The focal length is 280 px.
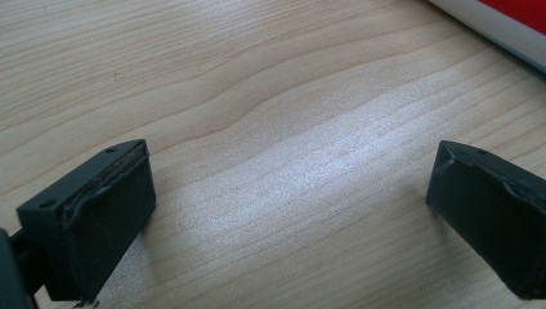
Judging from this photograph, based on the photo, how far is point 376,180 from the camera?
0.337 ft

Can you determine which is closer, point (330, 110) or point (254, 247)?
point (254, 247)

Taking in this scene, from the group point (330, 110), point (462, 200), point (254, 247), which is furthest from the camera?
point (330, 110)

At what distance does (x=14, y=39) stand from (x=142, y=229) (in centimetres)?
10.8

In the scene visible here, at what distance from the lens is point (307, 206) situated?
9.9 cm

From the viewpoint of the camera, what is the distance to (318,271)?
0.09 m

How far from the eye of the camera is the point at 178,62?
0.12 metres

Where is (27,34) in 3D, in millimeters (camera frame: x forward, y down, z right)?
(124, -54, -110)

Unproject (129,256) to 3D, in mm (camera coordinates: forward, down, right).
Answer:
(91, 34, -47)

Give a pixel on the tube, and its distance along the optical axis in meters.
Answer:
(509, 19), 0.111 meters

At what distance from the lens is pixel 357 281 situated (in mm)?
90

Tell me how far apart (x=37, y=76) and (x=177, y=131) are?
0.07 metres

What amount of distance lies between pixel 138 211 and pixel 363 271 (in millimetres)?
72

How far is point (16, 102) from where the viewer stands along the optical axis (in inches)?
4.38

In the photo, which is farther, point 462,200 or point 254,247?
point 254,247

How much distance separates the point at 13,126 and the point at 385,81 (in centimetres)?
15.0

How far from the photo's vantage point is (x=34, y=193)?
98mm

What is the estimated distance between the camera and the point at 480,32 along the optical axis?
0.409 feet
